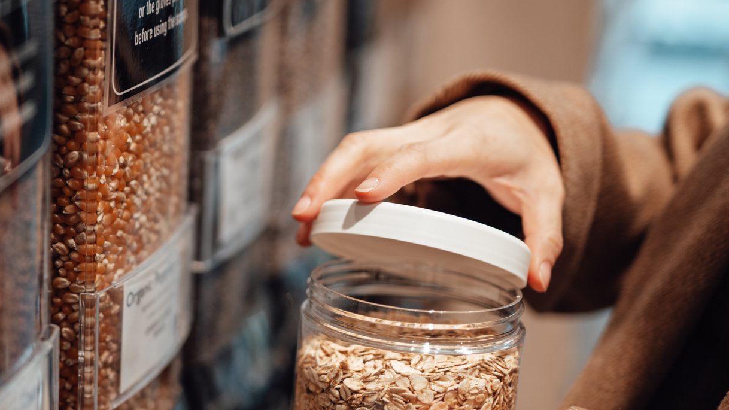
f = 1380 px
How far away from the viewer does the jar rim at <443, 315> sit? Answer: Maybe 55.2cm.
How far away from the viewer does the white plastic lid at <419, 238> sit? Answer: Maybe 53.5cm.
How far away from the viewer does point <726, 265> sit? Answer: Maybe 63.7cm.
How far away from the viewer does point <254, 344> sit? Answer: Maybe 78.4cm.
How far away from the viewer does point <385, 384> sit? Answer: Maybe 52.9cm.
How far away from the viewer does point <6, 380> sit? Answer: Maybe 44.6cm.
